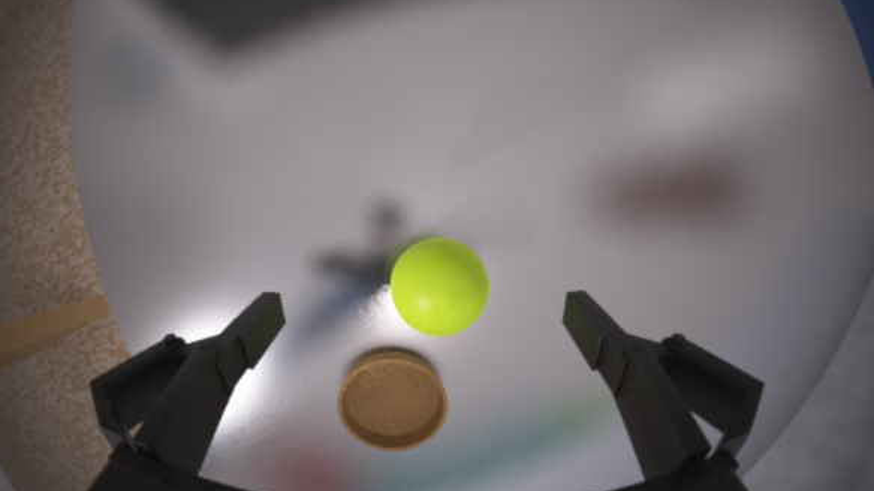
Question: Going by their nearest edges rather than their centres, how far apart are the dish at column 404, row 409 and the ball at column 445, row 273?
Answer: 2.7cm

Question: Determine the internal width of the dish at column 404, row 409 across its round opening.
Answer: 6.9cm

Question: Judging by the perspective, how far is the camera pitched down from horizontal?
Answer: 81°

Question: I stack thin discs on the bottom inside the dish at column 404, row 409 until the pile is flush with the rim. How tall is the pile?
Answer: 1.4cm

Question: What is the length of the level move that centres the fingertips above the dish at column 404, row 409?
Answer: 9.3cm

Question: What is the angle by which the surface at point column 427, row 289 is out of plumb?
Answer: 67°

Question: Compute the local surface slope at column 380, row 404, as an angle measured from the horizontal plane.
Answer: 0°

